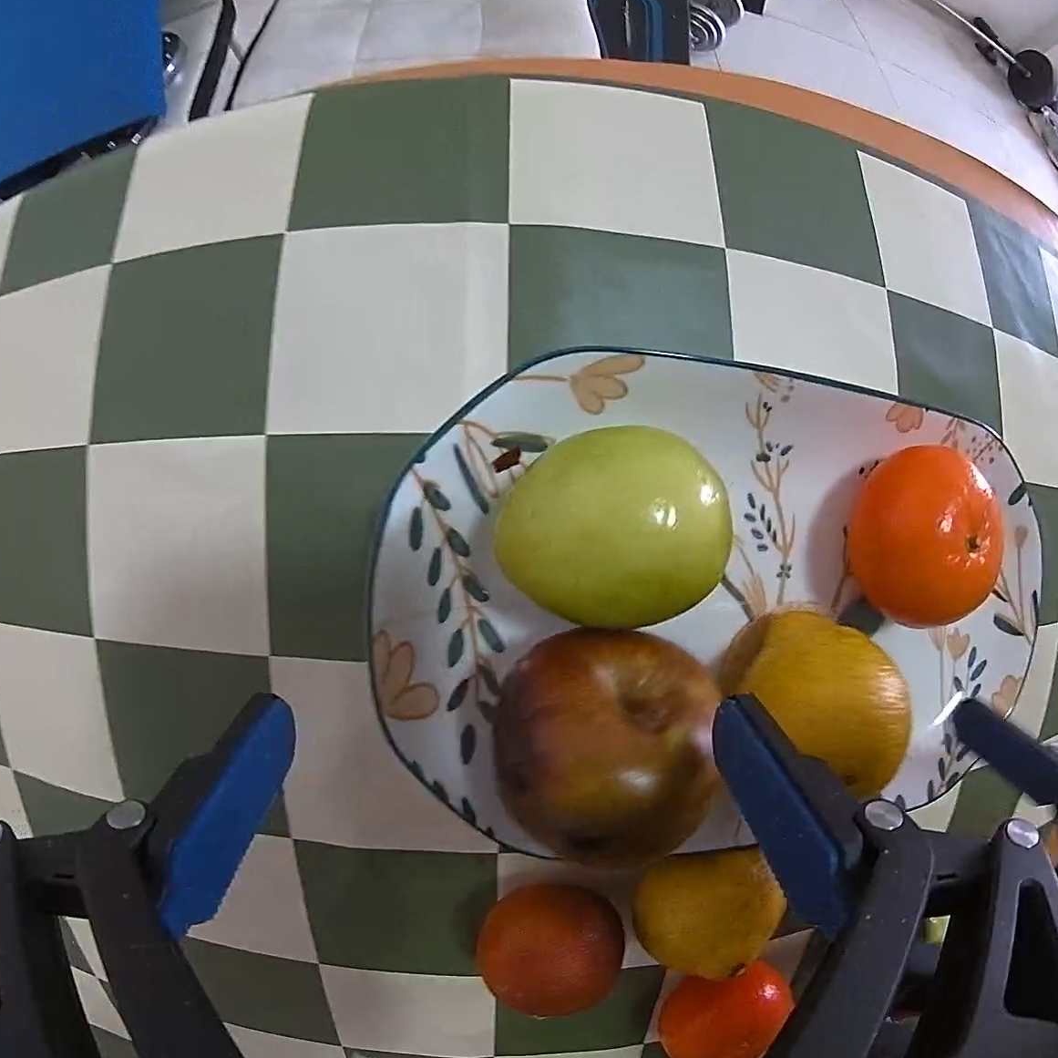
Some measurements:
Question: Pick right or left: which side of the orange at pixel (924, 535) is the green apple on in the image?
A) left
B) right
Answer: A

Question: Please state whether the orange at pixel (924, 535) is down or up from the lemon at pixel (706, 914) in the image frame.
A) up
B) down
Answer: A

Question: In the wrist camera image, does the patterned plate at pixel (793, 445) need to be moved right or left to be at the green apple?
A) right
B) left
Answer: B

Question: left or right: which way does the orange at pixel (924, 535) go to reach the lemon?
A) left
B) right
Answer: A

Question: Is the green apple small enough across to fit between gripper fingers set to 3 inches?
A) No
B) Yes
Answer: B

